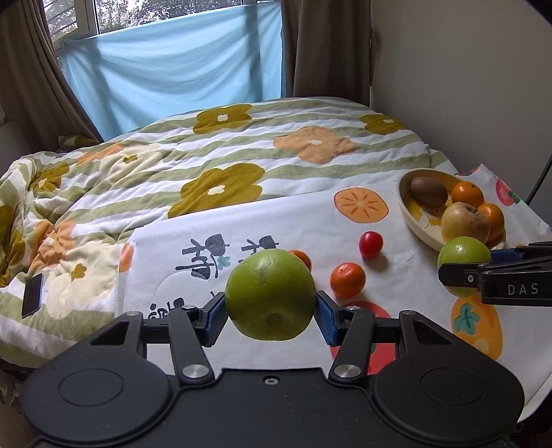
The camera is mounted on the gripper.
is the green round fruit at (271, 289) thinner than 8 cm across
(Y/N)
Y
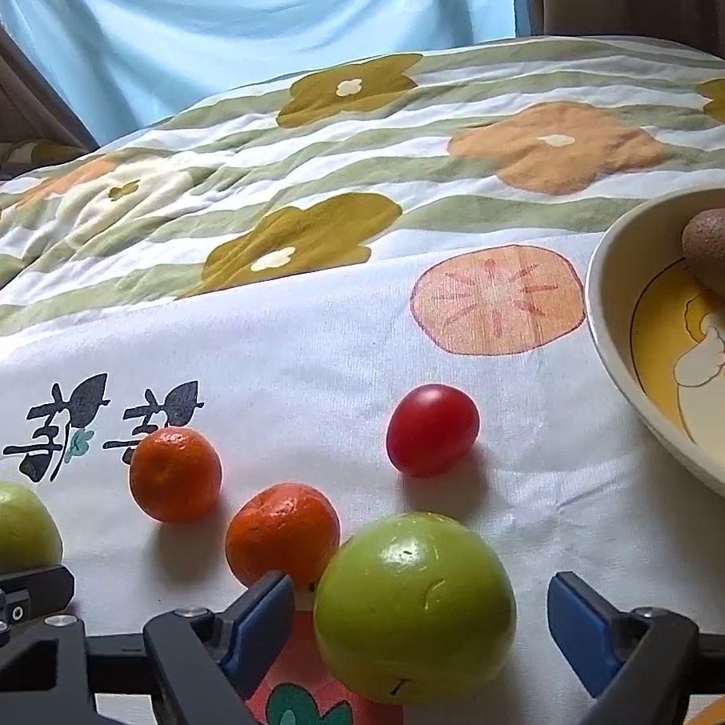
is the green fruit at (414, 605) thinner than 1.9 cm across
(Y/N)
N
